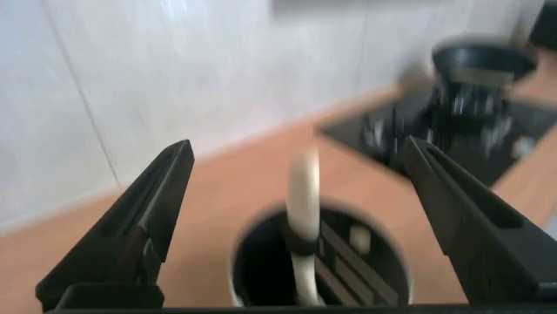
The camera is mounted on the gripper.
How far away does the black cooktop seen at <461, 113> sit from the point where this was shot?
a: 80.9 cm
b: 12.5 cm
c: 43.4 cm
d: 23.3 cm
a
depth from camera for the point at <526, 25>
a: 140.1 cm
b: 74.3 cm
a
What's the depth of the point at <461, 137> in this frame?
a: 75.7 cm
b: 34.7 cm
a
